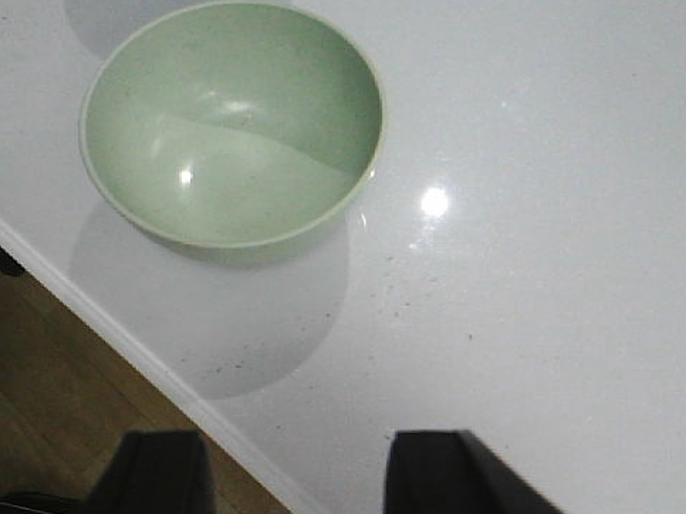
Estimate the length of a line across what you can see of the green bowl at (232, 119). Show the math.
True size ~ 12.7 cm
Edge pixels: (81, 124), (381, 124)
Size in pixels = 381 - 81 = 300 px
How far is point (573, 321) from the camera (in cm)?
32.5
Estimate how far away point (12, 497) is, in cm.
107.0
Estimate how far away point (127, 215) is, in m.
0.281
